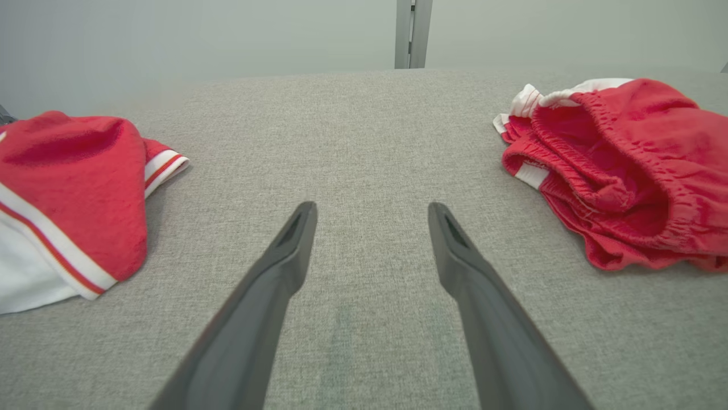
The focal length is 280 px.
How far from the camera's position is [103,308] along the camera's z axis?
0.147m

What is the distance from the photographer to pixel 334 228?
0.178 meters

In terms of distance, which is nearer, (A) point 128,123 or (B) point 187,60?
(A) point 128,123

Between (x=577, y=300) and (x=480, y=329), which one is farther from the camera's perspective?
(x=577, y=300)

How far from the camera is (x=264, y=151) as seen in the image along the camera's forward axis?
0.772 feet

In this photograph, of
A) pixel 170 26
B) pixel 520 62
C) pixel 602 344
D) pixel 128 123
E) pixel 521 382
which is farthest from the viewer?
pixel 520 62

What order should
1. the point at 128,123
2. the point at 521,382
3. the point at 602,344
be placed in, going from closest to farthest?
the point at 521,382, the point at 602,344, the point at 128,123

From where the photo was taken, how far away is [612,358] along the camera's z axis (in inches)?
5.02

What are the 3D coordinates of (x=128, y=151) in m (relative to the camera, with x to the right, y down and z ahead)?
(-0.155, -0.030, 0.179)

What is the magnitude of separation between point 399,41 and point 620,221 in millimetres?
611

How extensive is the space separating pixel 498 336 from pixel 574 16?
855 millimetres

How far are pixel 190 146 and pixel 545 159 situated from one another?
0.281 meters

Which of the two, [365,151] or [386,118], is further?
[386,118]

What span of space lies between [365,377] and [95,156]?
7.94 inches

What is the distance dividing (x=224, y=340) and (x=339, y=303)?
0.316ft

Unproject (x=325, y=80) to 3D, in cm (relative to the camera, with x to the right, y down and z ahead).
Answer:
(-4.8, -14.9, 35.4)

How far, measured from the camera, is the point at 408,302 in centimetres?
14.7

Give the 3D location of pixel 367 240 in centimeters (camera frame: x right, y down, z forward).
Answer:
(0.3, 2.7, 17.2)

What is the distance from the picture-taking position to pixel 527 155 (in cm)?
18.4

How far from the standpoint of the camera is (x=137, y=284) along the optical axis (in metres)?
0.156

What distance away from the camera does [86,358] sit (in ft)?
0.428

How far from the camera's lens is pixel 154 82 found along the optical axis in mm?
622

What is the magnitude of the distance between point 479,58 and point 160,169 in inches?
28.12
